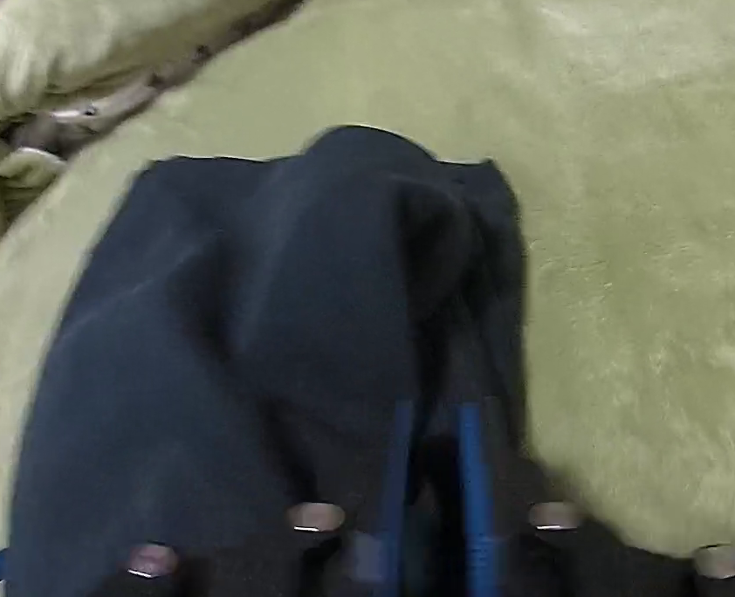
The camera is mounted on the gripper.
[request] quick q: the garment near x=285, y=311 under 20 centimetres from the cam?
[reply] yes
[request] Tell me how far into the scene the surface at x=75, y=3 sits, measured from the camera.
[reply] 49.4 centimetres
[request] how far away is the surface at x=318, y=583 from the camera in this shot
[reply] 7.0 centimetres
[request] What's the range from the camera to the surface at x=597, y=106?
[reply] 22.7 centimetres
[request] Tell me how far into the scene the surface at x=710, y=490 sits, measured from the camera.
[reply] 12.6 centimetres
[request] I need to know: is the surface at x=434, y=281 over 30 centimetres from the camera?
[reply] no
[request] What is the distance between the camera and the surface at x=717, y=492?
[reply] 12.4 centimetres
